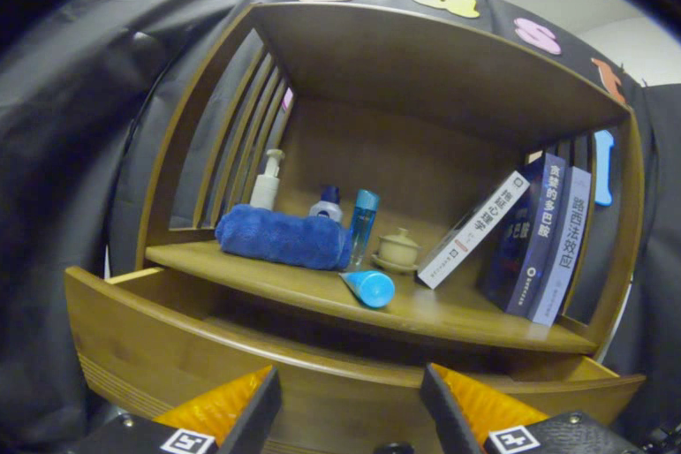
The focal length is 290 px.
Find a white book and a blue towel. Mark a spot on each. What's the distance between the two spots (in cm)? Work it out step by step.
White book: at (476, 224), depth ≈ 40.2 cm
Blue towel: at (268, 235), depth ≈ 31.8 cm
Gap across the image ≈ 28.0 cm
Depth gap = 40.2 − 31.8 = 8.4 cm
Distance = √(gap across the image² + depth gap²) = √(28.0² + 8.4²) = 29.2 cm
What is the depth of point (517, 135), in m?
0.466
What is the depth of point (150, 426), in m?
0.063
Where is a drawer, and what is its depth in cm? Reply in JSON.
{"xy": [166, 341], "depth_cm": 14.0}
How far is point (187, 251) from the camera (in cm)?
28.0
